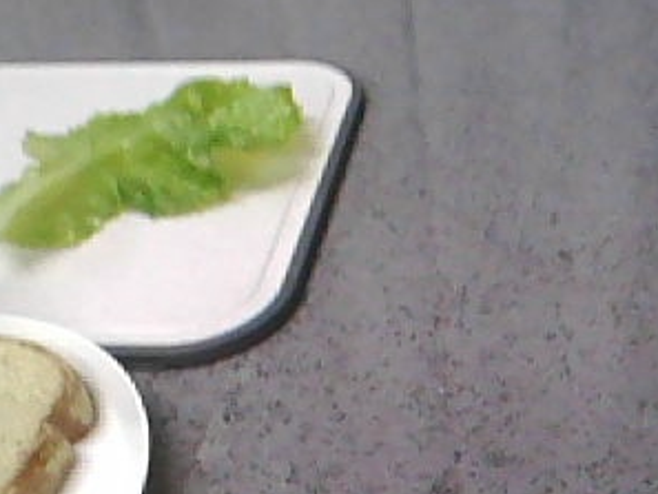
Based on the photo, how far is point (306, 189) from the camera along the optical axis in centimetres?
49.2

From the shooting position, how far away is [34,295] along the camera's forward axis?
0.450 m

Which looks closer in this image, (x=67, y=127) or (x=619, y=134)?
(x=619, y=134)

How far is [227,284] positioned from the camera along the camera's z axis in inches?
17.30

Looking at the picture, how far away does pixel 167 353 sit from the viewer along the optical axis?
407 mm

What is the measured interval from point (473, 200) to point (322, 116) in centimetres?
10.4

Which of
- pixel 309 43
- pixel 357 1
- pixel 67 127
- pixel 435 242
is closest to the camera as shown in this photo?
pixel 435 242

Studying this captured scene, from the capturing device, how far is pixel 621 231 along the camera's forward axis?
448 millimetres

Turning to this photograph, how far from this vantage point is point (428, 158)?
20.27 inches

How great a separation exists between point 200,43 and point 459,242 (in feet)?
0.857

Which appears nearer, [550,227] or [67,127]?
[550,227]

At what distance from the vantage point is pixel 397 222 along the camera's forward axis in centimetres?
47.4

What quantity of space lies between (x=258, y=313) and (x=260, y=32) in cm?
28.3

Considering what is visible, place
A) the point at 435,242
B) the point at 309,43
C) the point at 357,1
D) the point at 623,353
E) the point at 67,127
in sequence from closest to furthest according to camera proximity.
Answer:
the point at 623,353
the point at 435,242
the point at 67,127
the point at 309,43
the point at 357,1

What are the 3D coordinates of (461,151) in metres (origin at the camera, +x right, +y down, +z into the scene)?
(0.063, -0.045, 0.517)

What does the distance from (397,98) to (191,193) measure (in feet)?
0.442

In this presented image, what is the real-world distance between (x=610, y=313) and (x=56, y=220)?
0.769 ft

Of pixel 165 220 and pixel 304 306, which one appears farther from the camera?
pixel 165 220

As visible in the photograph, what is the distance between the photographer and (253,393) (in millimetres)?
393

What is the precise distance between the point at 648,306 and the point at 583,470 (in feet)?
0.290

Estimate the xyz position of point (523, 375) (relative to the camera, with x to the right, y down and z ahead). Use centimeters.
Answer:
(6.9, 4.6, 38.4)

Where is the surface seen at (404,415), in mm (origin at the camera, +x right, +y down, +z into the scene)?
(26, 58, 375)

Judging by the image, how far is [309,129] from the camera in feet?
1.758
